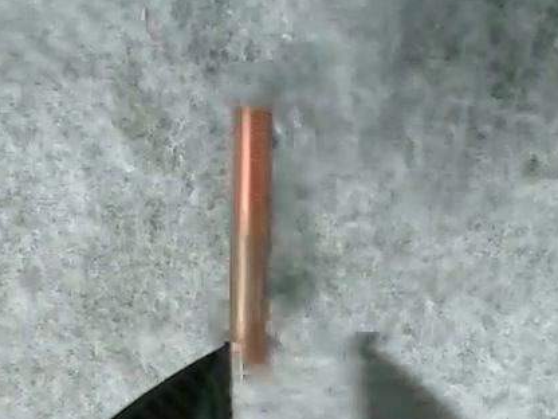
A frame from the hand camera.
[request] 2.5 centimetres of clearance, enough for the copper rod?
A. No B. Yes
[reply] B
